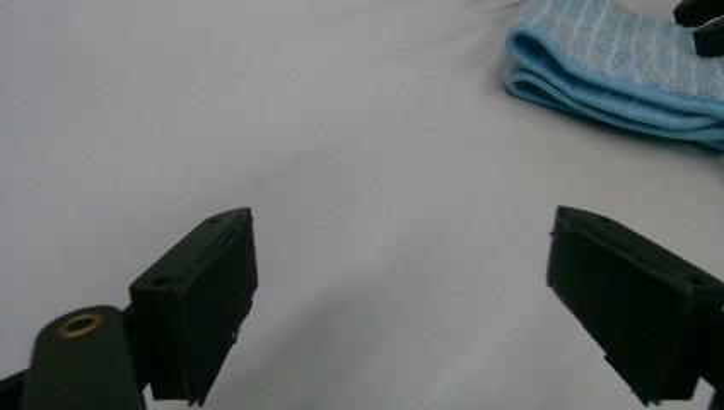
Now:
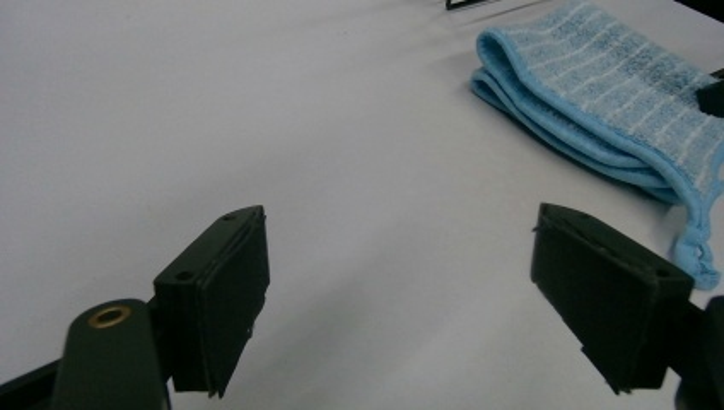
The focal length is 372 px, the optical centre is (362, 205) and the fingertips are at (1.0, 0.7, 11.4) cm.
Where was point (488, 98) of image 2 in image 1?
[532, 96]
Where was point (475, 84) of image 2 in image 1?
[514, 86]
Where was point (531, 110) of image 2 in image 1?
[588, 96]
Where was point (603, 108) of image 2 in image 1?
[656, 75]
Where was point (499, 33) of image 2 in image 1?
[529, 27]
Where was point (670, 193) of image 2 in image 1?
out of view
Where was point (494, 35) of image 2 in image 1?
[526, 31]
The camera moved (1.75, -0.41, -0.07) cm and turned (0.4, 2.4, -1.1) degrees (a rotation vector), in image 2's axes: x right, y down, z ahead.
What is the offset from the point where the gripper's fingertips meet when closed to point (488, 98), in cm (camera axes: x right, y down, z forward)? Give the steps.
In image 1: (532, 96)
Lens distortion: small
Corrected for the turn = (532, 96) rotated by (-0.4, -2.4, 1.1) degrees = (515, 104)
Disparity in x = 515 - 488 = 27 px
Pixels from centre = 515 - 362 = 153 px
Depth = (focal length · move right - pixels from centre · move ahead) / disparity = (372 · 1.75 - 153 · (-0.07)) / 27 = (651 - (-10.71)) / 27 = 661.71 / 27 = 24.5 cm
Right of the camera = (x - centre x) · depth / focal length = (488 - 362) · 24.5 / 372 = 8.3 cm
Down from the camera = (y - centre y) · depth / focal length = (98 - 205) · 24.5 / 372 = -7.0 cm
Offset = (right, down, depth) - fingertips = (8.3, -7.0, 24.5) - (1.0, 0.7, 11.4) = (7.3, -7.7, 13.1) cm
Would the fingertips close on that exact spot? no
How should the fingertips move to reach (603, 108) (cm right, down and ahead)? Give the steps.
In image 1: (656, 75)
Lens distortion: small
Corrected for the turn = (656, 75) rotated by (-0.4, -2.4, 1.1) degrees = (633, 87)
Disparity in x = 633 - 603 = 30 px
Pixels from centre = 633 - 362 = 271 px
Depth = (focal length · move right - pixels from centre · move ahead) / disparity = (372 · 1.75 - 271 · (-0.07)) / 30 = (651 - (-18.97)) / 30 = 669.97 / 30 = 22.3 cm
Right of the camera ≈ 14.6 cm
Down from the camera ≈ -5.9 cm
Offset = (right, down, depth) - fingertips = (14.6, -5.9, 22.3) - (1.0, 0.7, 11.4) = (13.6, -6.6, 10.9) cm
Would the fingertips close on that exact spot? no
